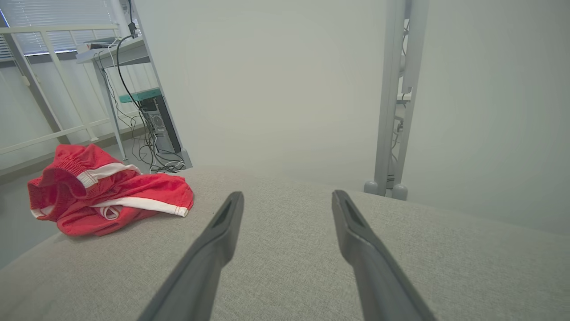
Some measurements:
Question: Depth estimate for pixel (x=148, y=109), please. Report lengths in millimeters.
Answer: Looks like 1665 mm.

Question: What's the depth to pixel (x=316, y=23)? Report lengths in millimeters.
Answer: 537 mm.

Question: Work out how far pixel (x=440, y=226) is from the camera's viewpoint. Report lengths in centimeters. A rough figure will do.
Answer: Approximately 30 cm.

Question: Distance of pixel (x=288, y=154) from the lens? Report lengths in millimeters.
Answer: I'd estimate 784 mm.

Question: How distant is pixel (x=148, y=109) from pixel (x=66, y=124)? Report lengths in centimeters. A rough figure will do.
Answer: It comes to 136 cm.

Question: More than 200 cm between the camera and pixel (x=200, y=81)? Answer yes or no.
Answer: No.

